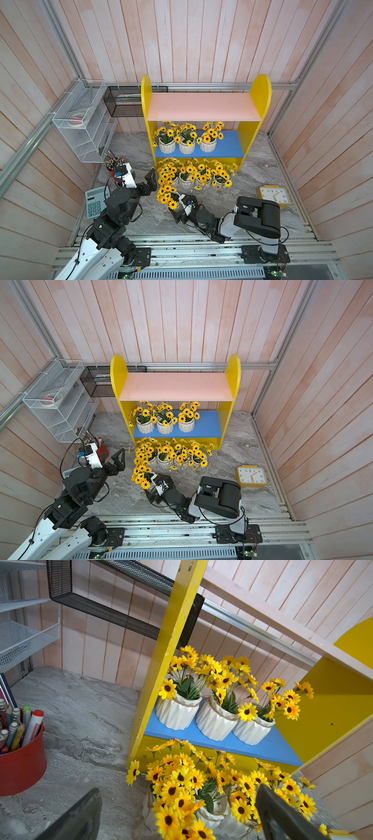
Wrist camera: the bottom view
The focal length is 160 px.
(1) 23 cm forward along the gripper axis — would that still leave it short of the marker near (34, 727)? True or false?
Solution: False
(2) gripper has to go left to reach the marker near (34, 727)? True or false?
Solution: True
